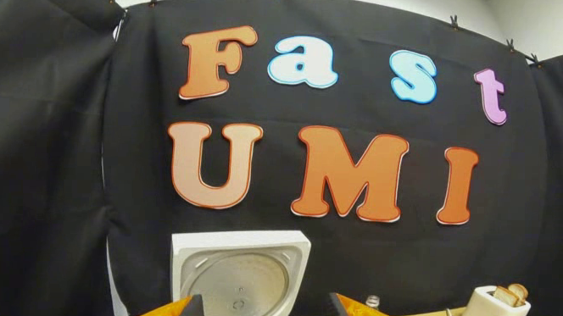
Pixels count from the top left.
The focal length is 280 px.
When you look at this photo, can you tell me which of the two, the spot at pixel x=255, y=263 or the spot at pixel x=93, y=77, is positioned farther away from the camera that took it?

the spot at pixel x=93, y=77

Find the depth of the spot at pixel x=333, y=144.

The spot at pixel x=333, y=144 sits about 833 mm away.

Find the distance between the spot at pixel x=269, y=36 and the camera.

Somewhere near 883 mm.

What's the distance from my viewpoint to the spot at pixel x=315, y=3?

It's 903 mm away.

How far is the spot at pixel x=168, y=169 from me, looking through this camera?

869 mm, roughly.

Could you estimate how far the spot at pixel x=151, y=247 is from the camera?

856 mm, roughly.

